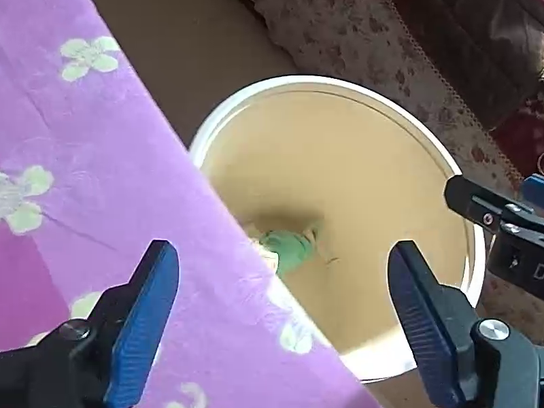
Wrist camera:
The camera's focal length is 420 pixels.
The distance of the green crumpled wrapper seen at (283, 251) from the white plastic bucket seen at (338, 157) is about 5.2 inches.
